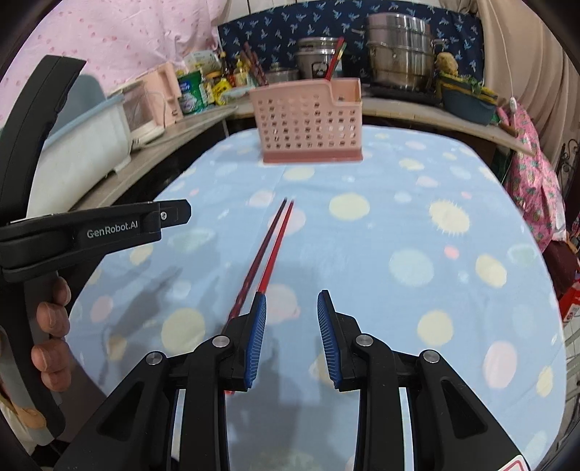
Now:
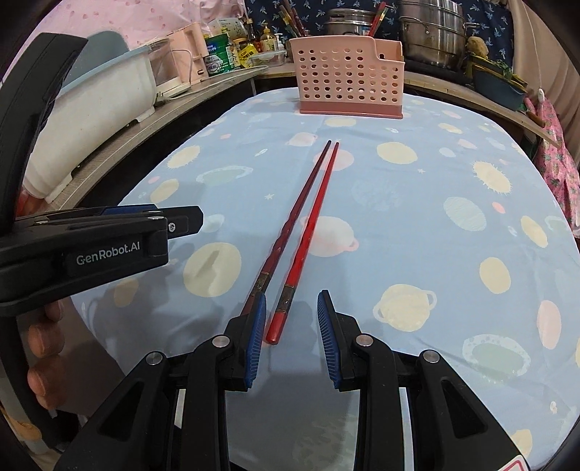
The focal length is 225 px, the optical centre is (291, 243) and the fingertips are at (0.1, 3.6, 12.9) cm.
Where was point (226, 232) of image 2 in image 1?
[192, 299]
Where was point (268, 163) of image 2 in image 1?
[229, 227]
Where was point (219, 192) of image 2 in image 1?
[186, 257]
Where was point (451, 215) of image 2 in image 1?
[395, 272]
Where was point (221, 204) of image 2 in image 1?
[188, 271]
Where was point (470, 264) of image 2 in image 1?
[411, 320]
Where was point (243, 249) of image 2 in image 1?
[206, 316]
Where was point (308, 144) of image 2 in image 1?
[266, 203]
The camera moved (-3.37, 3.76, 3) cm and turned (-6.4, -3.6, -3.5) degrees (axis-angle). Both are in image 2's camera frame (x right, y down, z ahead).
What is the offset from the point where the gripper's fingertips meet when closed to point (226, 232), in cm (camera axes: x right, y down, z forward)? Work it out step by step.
In image 1: (192, 299)
Lens distortion: too large to triangulate
Depth by eye ≈ 19.3 cm
Right of the camera ≈ -5.8 cm
Down from the camera ≈ -1.0 cm
Offset = (right, down, depth) - fingertips = (-5.8, -1.0, 19.3) - (0.1, 3.6, 12.9) = (-5.9, -4.6, 6.4) cm
Is that point where the fingertips would close? no
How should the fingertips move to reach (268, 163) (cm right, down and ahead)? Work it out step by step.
In image 1: (229, 227)
Lens distortion: too large to triangulate
Depth by eye ≈ 25.4 cm
Right of the camera ≈ -2.8 cm
Down from the camera ≈ -9.5 cm
Offset = (right, down, depth) - fingertips = (-2.8, -9.5, 25.4) - (0.1, 3.6, 12.9) = (-2.9, -13.1, 12.5) cm
Is that point where the fingertips would close? no
